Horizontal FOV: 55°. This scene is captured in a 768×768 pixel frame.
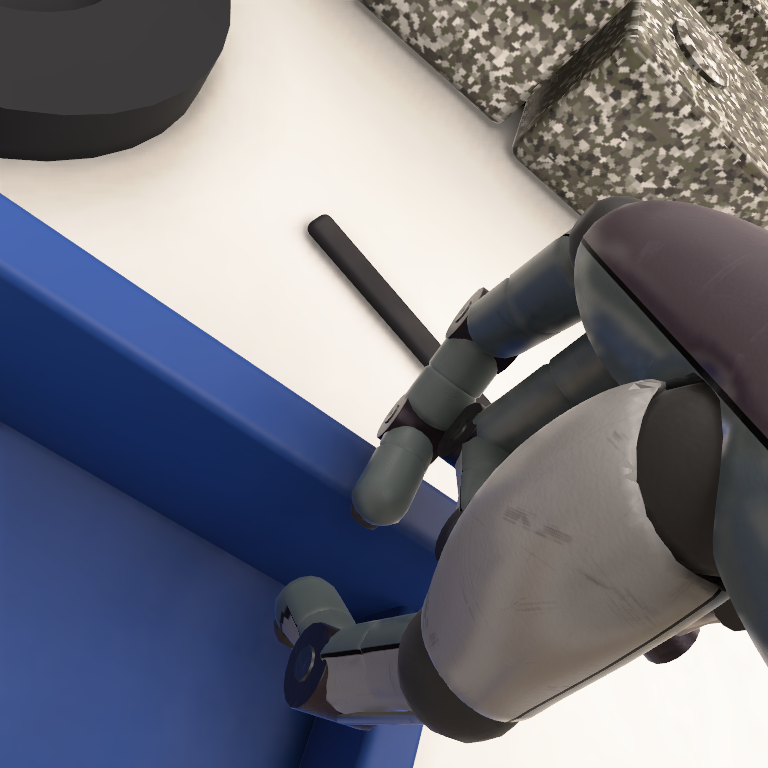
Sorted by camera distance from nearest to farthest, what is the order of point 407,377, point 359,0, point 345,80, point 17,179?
1. point 17,179
2. point 407,377
3. point 345,80
4. point 359,0

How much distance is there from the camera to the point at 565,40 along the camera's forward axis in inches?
16.50

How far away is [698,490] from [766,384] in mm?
13

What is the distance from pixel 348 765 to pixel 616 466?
0.497 feet

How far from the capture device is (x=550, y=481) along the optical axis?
0.087 meters

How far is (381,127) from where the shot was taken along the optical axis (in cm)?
40.3

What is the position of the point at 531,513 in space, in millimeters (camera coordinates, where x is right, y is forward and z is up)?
(18, 89, -16)

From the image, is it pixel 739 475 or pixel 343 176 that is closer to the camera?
pixel 739 475

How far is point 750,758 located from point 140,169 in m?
0.397

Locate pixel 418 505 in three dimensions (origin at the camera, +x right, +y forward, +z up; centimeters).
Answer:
(0.9, 19.4, -3.2)

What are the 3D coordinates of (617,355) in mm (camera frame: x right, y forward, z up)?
(33, 103, 4)

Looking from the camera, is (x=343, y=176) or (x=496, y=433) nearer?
(x=496, y=433)

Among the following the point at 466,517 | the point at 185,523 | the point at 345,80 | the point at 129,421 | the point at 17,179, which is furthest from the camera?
the point at 345,80

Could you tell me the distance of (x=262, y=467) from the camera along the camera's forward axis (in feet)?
0.607

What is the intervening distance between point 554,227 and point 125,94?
280mm

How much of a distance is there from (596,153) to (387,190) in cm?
14.8

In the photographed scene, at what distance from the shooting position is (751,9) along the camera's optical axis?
598 mm

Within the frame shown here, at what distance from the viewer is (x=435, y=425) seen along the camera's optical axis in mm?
180

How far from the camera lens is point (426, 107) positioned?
17.22 inches

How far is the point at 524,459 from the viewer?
93 mm

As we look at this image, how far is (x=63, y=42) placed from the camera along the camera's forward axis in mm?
268

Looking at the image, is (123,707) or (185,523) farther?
(185,523)

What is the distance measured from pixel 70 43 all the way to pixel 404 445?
20.6cm
